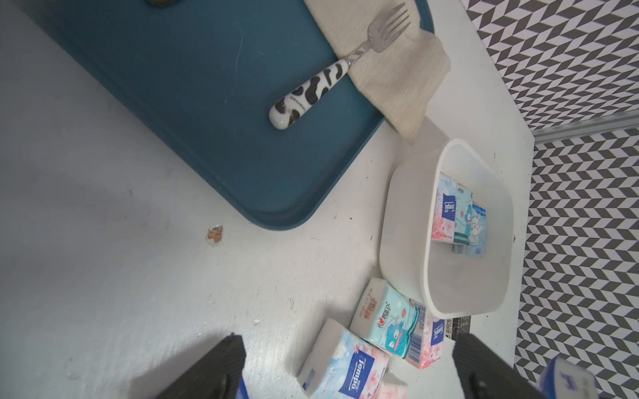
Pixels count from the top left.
From where this photo was taken, how far away is the spot at pixel (135, 263)? I need it in m. Roughly is fine.
0.12 meters
How far away from the viewer does the spot at pixel (178, 29) sit? I need it in m. Roughly is fine.
0.13 meters
Depth to the spot at pixel (146, 312), please. I need it in m. Roughly is fine.
0.13 meters
How far away from the viewer does the spot at pixel (240, 371) sit? I need it in m. Roughly is fine.
0.10 meters
